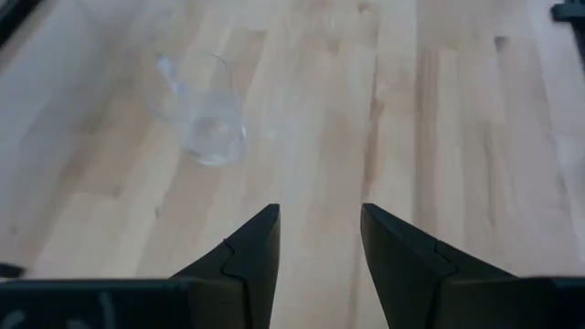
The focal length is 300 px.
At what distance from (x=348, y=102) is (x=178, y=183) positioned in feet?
0.651

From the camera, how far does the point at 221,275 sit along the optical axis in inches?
2.28

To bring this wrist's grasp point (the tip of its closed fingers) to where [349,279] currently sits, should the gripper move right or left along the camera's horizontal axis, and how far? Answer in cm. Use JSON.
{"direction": "right", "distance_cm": 3.6}

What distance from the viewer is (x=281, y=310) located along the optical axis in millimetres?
239

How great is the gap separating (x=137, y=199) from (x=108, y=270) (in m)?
0.067

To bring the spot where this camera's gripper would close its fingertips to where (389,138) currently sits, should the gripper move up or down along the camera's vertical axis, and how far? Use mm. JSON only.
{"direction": "up", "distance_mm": 49}

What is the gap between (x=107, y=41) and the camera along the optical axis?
38.5cm

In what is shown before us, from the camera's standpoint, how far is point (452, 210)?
0.270 metres

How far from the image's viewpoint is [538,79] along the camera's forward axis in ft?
1.096

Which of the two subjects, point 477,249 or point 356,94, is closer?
point 477,249

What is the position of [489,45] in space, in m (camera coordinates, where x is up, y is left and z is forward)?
(0.150, -0.239, 0.359)

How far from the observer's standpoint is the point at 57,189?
29.4 cm

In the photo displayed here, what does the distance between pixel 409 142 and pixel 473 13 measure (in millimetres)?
227

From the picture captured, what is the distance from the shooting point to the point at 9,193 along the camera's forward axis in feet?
0.963

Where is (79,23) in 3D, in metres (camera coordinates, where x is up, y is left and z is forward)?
(0.199, 0.296, 0.404)

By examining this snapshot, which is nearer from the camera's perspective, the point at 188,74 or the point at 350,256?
the point at 350,256

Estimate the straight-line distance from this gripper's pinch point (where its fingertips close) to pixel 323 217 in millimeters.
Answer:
166

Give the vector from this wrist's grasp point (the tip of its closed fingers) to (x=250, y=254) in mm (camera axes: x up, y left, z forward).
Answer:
(-1, 20, -42)

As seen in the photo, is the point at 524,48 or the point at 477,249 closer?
the point at 477,249

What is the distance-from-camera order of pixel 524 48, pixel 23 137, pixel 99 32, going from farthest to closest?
pixel 99 32
pixel 524 48
pixel 23 137

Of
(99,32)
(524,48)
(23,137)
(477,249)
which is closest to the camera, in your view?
(477,249)

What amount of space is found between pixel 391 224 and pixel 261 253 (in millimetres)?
39

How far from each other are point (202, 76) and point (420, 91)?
0.255 metres

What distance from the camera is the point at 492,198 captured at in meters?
0.274

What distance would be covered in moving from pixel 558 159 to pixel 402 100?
16.1 cm

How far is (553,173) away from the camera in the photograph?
283 mm

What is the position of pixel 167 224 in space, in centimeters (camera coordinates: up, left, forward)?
(-5.3, 11.8, 27.4)
